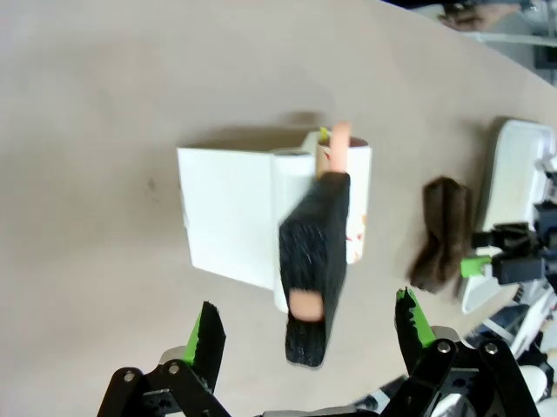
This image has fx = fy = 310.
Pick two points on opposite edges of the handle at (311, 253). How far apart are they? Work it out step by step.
Real size ≈ 10.0 cm
Edges: (307, 365), (315, 179)
Size in the image = √((315 - 307)² + (365 - 179)²) = 186 px
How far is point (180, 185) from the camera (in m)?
0.237
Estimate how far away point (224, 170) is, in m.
0.210
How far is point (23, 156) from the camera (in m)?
0.170
